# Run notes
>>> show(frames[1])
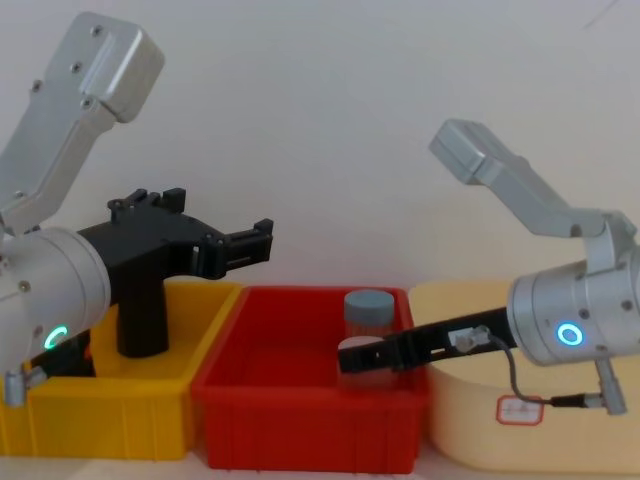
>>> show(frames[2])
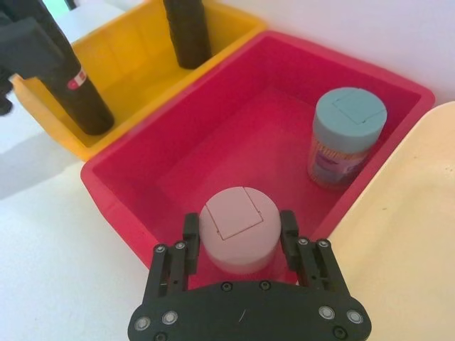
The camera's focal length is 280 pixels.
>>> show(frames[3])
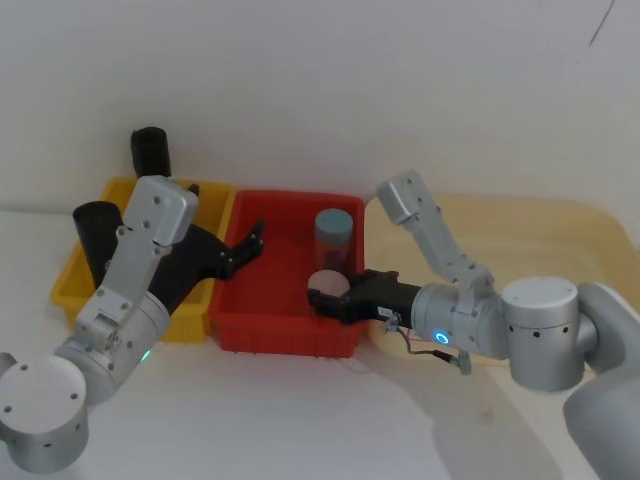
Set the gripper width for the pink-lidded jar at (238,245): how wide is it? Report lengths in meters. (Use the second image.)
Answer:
about 0.043 m
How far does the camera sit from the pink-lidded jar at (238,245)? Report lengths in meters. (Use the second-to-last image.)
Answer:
about 0.144 m
